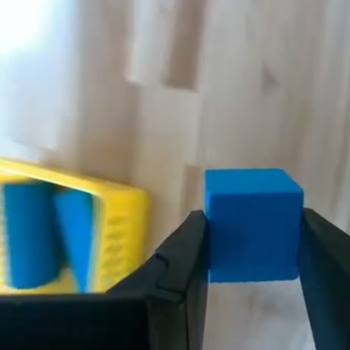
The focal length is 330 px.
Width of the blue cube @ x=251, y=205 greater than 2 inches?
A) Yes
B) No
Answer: B)
